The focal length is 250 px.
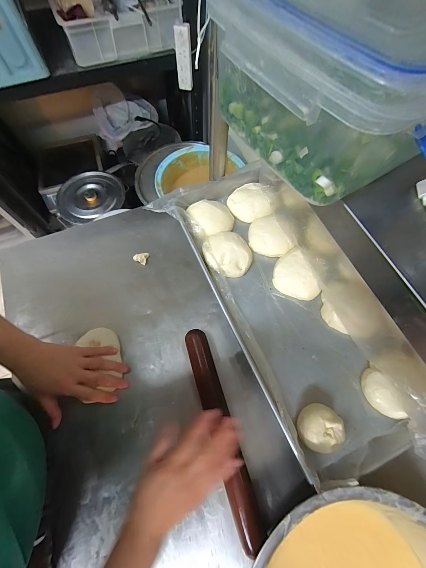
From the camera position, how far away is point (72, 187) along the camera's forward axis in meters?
1.235

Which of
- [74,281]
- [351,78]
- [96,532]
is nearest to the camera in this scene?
[351,78]

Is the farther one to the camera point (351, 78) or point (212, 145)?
point (212, 145)

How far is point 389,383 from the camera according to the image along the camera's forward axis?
43.0cm

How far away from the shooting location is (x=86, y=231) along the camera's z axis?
0.574 meters

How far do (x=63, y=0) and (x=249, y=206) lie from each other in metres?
1.019

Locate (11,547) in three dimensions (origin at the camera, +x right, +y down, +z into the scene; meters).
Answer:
(-0.175, 0.228, 0.213)

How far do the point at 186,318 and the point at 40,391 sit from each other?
0.262 meters

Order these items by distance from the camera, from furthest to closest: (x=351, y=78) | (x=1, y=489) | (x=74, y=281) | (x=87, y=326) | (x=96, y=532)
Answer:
(x=74, y=281)
(x=87, y=326)
(x=96, y=532)
(x=1, y=489)
(x=351, y=78)

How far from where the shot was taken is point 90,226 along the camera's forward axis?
58.1cm

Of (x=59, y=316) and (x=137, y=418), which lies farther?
(x=59, y=316)

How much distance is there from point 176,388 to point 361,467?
31.2 cm

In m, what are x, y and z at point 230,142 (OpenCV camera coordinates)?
(0.082, -0.647, 1.122)

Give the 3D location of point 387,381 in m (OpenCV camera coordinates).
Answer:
(0.306, 0.171, 0.433)

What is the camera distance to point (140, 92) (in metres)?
1.556

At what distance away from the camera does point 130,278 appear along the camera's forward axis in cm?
53.6

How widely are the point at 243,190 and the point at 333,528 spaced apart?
2.077 ft

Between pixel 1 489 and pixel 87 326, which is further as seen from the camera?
pixel 87 326

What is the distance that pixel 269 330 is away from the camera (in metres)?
0.482

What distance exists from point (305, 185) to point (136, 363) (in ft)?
1.350

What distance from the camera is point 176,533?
0.367m

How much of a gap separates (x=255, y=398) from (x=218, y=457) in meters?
0.147

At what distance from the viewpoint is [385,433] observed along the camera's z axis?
0.411 meters
